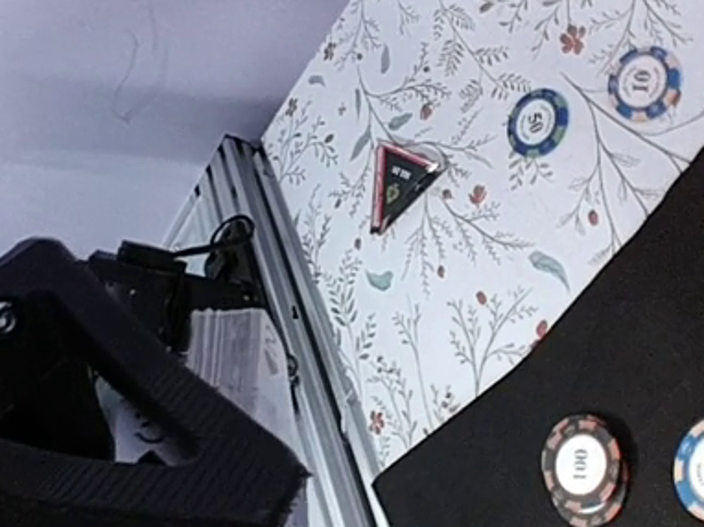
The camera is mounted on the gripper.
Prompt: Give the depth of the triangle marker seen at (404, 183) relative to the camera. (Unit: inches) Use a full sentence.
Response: The range from the camera to the triangle marker seen at (404, 183) is 15.8in.

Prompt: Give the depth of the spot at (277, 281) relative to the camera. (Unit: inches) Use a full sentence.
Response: The range from the camera to the spot at (277, 281) is 19.7in.

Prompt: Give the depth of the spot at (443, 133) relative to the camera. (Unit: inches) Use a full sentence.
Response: The range from the camera to the spot at (443, 133) is 15.3in.

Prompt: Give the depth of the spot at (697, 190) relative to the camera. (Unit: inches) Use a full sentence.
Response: The range from the camera to the spot at (697, 190) is 9.7in.

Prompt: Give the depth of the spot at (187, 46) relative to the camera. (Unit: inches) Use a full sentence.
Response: The range from the camera to the spot at (187, 46) is 22.1in.

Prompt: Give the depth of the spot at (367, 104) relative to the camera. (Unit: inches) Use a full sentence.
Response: The range from the camera to the spot at (367, 104) is 18.0in.

